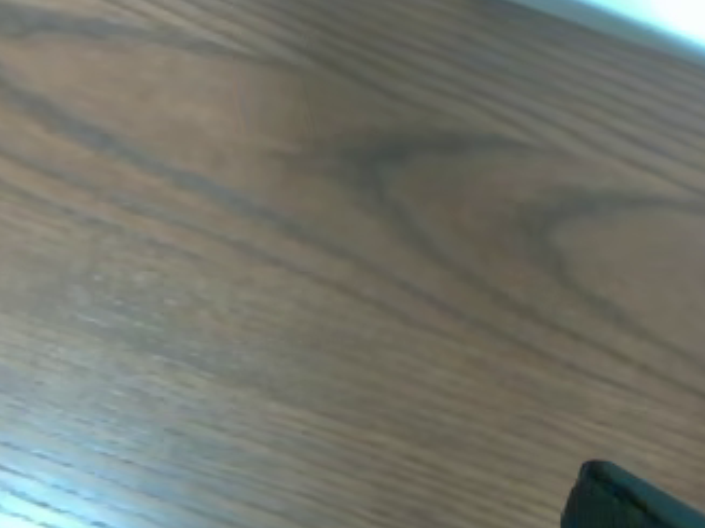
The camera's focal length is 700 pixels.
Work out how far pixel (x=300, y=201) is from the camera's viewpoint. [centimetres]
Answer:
31.9
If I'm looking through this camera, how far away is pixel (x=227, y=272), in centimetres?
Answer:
30.9
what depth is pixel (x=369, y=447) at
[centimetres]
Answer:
31.6
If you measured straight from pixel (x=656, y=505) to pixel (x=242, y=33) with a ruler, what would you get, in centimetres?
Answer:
28.4
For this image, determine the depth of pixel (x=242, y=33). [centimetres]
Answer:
32.0
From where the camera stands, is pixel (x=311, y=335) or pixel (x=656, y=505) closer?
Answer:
pixel (x=656, y=505)
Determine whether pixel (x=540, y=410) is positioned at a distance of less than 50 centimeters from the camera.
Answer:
Yes
